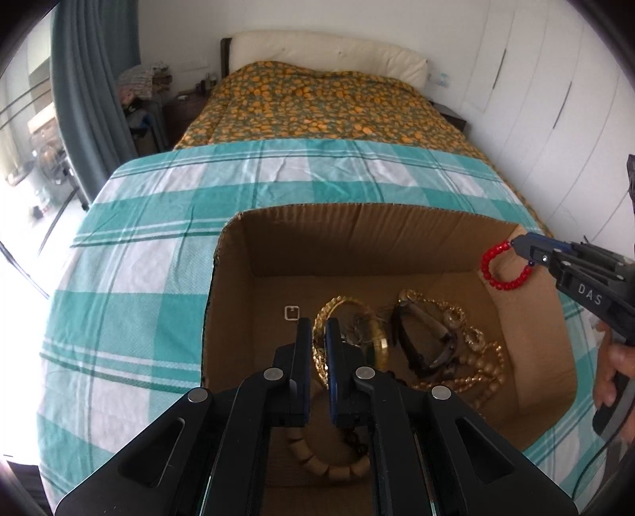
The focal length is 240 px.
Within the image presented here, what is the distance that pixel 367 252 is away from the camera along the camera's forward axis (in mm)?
216

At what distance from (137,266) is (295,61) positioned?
1919mm

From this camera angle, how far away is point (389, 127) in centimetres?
120.7

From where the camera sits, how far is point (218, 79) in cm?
154.9

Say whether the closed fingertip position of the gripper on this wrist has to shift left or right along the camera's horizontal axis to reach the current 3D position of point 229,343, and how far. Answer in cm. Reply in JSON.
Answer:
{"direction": "left", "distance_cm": 5.4}

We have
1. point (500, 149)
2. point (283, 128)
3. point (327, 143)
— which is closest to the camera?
point (327, 143)

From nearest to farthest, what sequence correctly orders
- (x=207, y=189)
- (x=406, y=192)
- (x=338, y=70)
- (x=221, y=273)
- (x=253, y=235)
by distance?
(x=221, y=273) → (x=253, y=235) → (x=207, y=189) → (x=406, y=192) → (x=338, y=70)

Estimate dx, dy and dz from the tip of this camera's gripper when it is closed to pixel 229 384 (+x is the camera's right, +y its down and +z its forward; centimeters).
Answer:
(-5.2, 4.0, 0.0)

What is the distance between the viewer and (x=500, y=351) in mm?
196

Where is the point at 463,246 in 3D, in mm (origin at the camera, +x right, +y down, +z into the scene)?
(154, -17, 221)

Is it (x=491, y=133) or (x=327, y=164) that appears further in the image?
(x=491, y=133)

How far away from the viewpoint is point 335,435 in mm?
153

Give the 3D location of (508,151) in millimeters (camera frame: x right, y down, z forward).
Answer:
(1708, -986, 1484)

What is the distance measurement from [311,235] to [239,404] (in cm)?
14.4

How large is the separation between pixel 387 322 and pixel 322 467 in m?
0.138

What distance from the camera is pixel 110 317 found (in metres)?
0.192

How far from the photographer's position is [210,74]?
1491 mm

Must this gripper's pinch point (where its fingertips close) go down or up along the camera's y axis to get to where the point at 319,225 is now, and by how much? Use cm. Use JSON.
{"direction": "up", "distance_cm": 6.3}

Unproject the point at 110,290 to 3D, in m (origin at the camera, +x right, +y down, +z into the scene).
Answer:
(-0.238, 0.032, 0.209)

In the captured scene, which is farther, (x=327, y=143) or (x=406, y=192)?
(x=327, y=143)

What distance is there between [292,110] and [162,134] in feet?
3.955

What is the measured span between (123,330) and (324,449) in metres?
0.220

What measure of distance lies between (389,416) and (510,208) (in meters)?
0.518

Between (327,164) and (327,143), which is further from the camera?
(327,143)

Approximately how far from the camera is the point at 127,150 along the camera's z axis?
1.135 meters

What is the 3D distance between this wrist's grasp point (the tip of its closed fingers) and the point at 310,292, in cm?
10.0

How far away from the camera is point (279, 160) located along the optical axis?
0.371m
